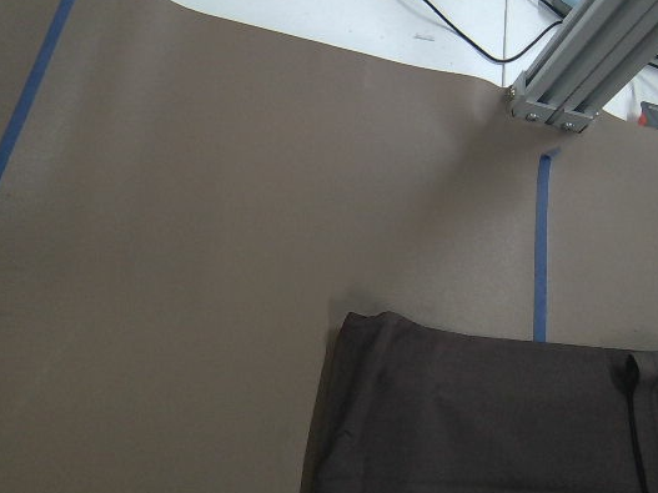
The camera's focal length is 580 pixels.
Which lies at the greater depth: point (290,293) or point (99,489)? Point (290,293).
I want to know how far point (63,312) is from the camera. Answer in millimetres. Roughly 372 millimetres.
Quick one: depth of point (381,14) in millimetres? Roughly 652 millimetres.
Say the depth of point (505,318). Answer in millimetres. Roughly 425 millimetres.
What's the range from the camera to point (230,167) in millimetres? Roughly 431 millimetres.
